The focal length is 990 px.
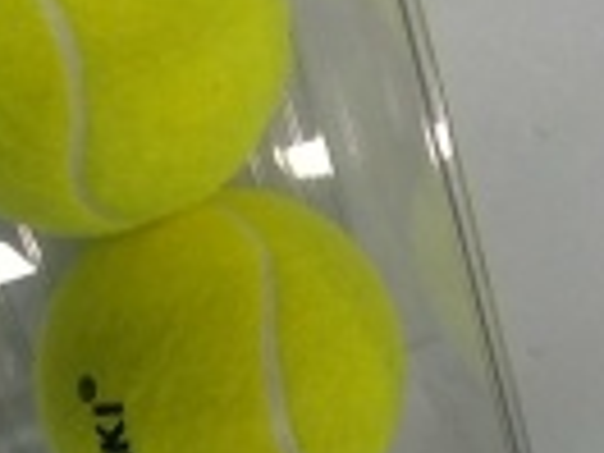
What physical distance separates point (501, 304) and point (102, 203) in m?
0.124

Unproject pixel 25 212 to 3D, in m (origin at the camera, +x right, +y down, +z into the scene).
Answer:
(-0.042, -0.002, 0.148)

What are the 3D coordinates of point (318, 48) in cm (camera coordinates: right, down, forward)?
(0.3, -3.8, 20.7)

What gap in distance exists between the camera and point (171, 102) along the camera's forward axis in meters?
0.140

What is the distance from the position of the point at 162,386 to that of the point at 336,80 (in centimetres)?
8.4

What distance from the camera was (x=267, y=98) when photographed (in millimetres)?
152

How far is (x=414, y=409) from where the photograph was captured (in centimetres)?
24.6

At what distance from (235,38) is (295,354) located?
51 millimetres

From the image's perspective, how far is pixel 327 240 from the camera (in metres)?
0.172

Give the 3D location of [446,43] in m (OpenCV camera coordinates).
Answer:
(0.031, -0.040, 0.215)

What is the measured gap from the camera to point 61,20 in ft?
0.430

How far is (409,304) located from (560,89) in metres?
0.060

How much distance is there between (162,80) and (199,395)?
5.0 cm

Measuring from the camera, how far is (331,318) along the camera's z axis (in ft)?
0.536

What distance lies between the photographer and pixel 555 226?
239 millimetres

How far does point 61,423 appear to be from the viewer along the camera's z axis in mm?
166

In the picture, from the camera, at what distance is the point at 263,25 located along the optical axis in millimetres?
146
